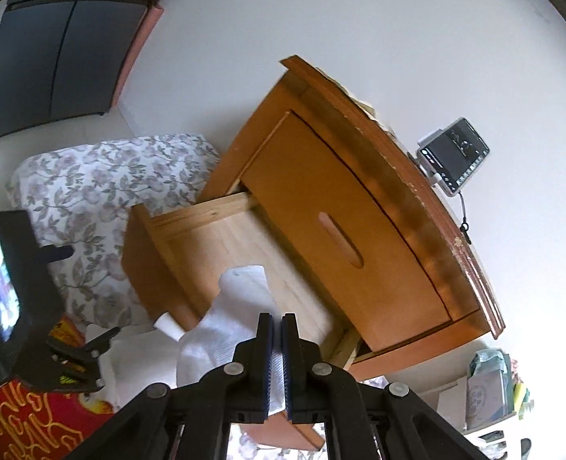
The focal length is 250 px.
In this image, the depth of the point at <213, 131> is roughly 958 mm.
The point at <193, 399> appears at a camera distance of 61 mm.
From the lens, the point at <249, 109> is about 848 mm away.
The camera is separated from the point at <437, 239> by 275 mm.
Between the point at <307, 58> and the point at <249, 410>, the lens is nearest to the point at <249, 410>.
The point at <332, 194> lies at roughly 345 mm from the camera.
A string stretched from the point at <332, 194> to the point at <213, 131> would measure 798 mm.
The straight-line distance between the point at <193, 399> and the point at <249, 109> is 940 mm.
